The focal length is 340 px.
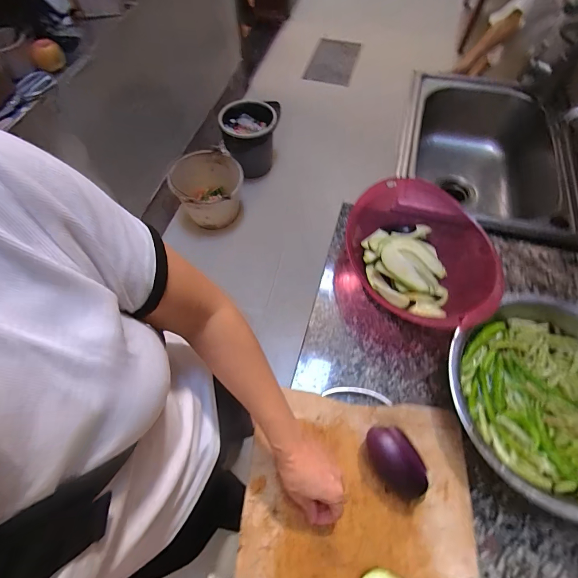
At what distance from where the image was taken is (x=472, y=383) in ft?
1.719

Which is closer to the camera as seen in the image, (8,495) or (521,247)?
(8,495)

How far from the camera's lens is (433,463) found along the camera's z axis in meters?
0.496

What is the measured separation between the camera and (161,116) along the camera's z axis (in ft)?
4.352

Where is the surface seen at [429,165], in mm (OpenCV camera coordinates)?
(437, -390, 1053)

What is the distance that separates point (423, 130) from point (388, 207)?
48.3cm

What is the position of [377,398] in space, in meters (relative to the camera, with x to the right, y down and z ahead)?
(0.136, 0.167, 0.548)

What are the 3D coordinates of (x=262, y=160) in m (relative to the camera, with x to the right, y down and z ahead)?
(-0.125, -0.603, 1.515)

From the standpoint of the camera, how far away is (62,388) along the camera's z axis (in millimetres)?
187

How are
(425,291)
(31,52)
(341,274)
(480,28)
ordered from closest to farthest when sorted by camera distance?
(425,291) → (341,274) → (31,52) → (480,28)

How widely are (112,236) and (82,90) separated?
1.285 m

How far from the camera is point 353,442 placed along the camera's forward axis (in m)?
0.514

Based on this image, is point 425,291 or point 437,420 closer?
point 437,420

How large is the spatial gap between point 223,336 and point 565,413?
0.484m

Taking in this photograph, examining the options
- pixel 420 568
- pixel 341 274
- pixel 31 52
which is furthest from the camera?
pixel 31 52

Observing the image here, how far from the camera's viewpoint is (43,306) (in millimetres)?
180

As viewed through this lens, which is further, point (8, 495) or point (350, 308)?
point (350, 308)

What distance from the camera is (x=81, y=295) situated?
0.643ft

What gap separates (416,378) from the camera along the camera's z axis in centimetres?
57.0

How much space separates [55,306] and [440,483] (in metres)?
0.514

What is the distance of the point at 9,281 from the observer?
0.167 meters

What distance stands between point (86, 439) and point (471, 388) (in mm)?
501

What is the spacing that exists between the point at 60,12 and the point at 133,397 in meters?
1.234
